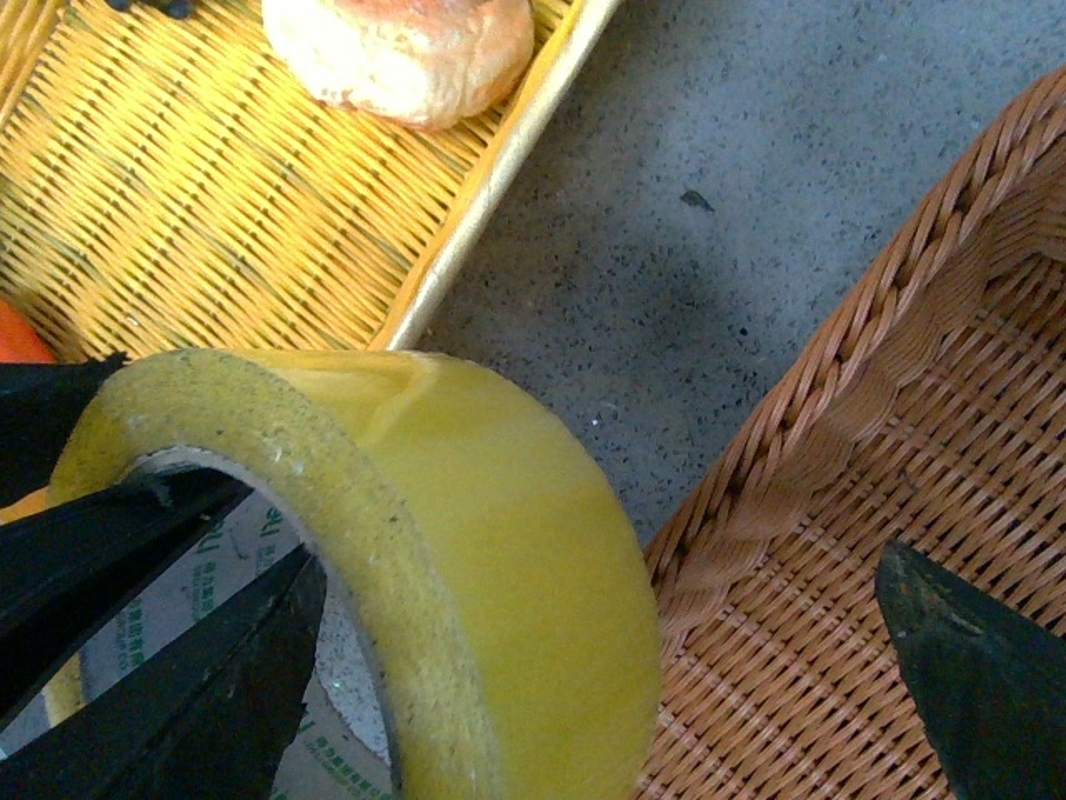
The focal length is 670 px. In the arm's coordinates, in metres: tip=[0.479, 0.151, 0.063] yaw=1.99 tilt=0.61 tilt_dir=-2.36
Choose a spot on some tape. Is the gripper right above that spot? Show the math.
Tape: at (485, 519)
Spot straight below the gripper: (585, 557)
Error right in the picture ≈ -0.011 m
Error up in the picture ≈ 0.007 m
Picture right, in the arm's axes = (cos(yaw), sin(yaw)) = (cos(1.99), sin(1.99)) = (-0.407, 0.913)
Picture up, in the arm's axes = (-sin(yaw), cos(yaw)) = (-0.913, -0.407)
Move = error right × picture right + error up × picture up = -0.011 × (-0.407, 0.913) + 0.007 × (-0.913, -0.407) = (-0.002, -0.013) m
Goal = tip + move = (0.479, 0.151) + (-0.002, -0.013) = (0.477, 0.138) m
Length of the move = √((-0.002)² + (-0.013)²) = 0.013 m
Lined up (within 0.02 m)? 0.013 < 0.02, so yes
